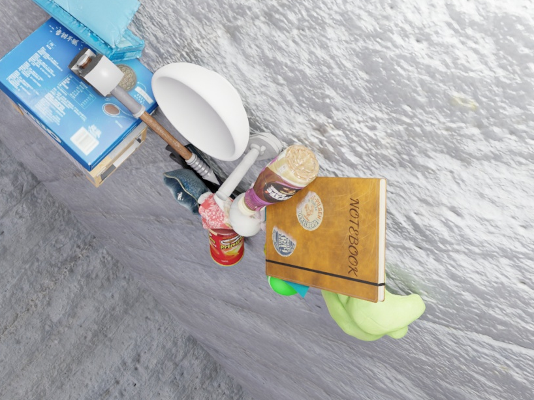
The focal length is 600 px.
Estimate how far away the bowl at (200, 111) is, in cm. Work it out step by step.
Edge pixels: (158, 68), (243, 153)
Actual size parallel to the image plane: about 18.0 cm
Size in pixels = sqrt((243 - 158)^2 + (153 - 68)^2) = 120 px
Depth = focal length * actual size / size in pixels = 600 * 18.0 / 120 = 90.0 cm
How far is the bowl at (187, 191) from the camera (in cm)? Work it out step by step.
Edge pixels: (163, 174), (198, 209)
Actual size parallel to the image plane: about 10.1 cm
Size in pixels = sqrt((198 - 163)^2 + (209 - 174)^2) = 49 px
Depth = focal length * actual size / size in pixels = 600 * 10.1 / 49 = 123.7 cm
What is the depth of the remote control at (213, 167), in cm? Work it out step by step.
Edge pixels: (185, 145), (240, 193)
Actual size parallel to the image plane: about 14.1 cm
Size in pixels = sqrt((240 - 185)^2 + (193 - 145)^2) = 73 px
Depth = focal length * actual size / size in pixels = 600 * 14.1 / 73 = 115.9 cm
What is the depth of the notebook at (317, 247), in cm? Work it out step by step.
Edge pixels: (324, 176), (324, 290)
Actual size parallel to the image plane: about 16.7 cm
Size in pixels = 290 - 176 = 114 px
Depth = focal length * actual size / size in pixels = 600 * 16.7 / 114 = 87.9 cm
